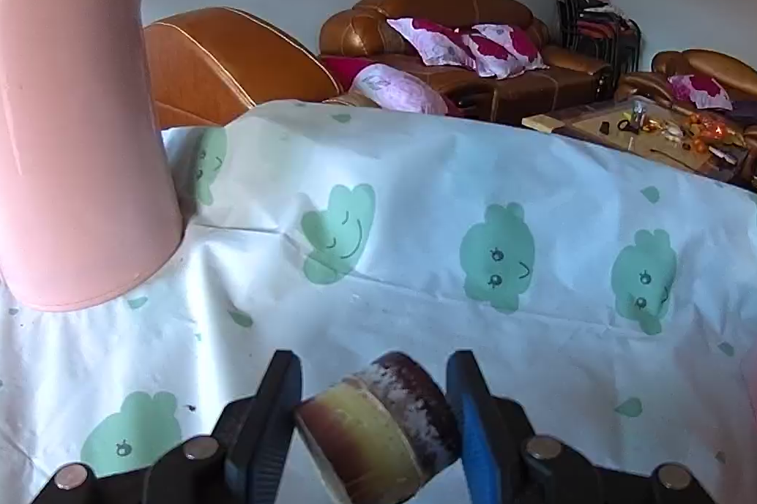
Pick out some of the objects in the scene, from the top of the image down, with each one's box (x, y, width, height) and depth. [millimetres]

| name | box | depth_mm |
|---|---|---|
| brown leather armchair | [143, 7, 221, 121] | 1002 |
| pink floral pillow | [387, 18, 87, 51] | 2122 |
| pink floral pillow | [471, 23, 76, 46] | 2667 |
| pink floral pillow | [460, 29, 66, 50] | 2354 |
| pink floral pillow | [351, 64, 97, 52] | 1227 |
| pink floral pillow | [668, 74, 65, 36] | 2504 |
| wooden coffee table | [522, 96, 226, 86] | 1446 |

